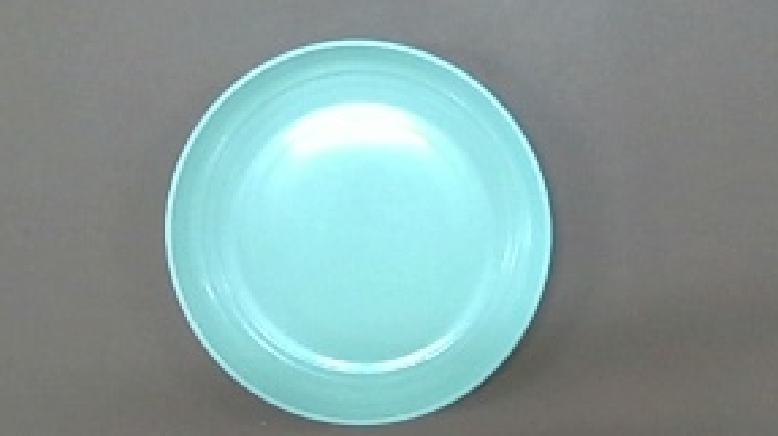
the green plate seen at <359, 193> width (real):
19.5 centimetres.
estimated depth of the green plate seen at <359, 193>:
54.6 centimetres.
